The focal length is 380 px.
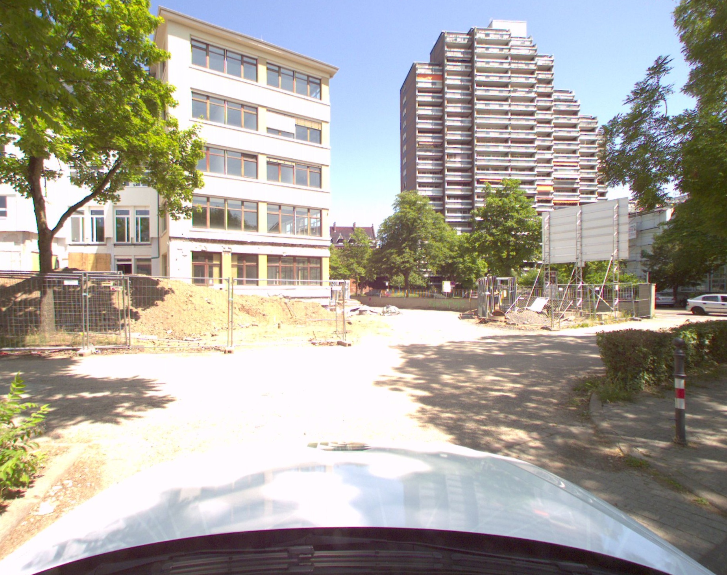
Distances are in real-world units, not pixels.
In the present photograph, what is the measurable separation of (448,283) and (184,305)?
60.3 meters

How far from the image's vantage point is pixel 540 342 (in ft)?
42.1

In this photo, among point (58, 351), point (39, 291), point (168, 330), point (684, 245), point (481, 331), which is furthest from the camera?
point (684, 245)

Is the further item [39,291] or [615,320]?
[615,320]

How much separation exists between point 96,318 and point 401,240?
34.1 m

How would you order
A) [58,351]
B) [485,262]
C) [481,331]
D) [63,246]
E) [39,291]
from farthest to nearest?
[485,262], [63,246], [481,331], [39,291], [58,351]

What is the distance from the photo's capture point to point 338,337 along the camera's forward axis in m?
13.7

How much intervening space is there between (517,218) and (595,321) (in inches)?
660

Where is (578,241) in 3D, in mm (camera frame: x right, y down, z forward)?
(13241, -2830, 25075)

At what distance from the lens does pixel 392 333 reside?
50.9ft

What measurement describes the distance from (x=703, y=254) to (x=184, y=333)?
146ft

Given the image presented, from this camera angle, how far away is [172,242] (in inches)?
1041

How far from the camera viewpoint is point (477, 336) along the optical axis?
15.4 metres

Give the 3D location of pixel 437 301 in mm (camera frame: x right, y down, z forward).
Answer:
(6521, 1252, 35448)

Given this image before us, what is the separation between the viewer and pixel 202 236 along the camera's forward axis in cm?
2750

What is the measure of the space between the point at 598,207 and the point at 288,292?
22268mm

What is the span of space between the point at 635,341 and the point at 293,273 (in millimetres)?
34467

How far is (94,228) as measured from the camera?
3064 centimetres

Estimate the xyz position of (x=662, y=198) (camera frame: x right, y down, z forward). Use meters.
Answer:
(6.25, -1.85, 8.67)

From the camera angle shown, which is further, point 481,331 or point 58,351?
point 481,331

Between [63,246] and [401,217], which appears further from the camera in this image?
[401,217]

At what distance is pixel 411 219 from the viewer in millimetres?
45747

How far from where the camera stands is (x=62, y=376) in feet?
21.9
